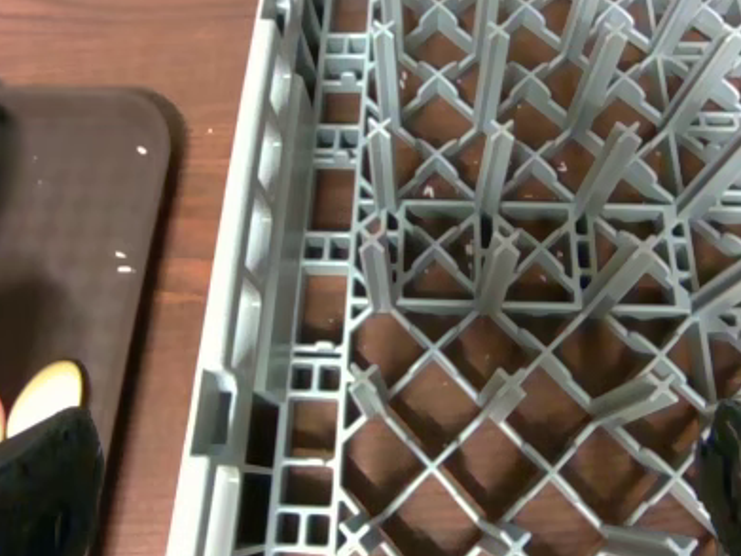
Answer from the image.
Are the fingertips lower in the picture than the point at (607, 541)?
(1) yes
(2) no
2

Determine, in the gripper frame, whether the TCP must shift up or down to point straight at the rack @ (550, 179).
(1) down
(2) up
1

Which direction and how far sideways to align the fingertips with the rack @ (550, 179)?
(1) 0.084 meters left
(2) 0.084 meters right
2

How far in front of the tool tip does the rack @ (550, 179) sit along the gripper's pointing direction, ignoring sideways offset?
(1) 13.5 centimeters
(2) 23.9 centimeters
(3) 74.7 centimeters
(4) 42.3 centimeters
2

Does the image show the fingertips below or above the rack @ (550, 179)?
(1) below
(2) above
1

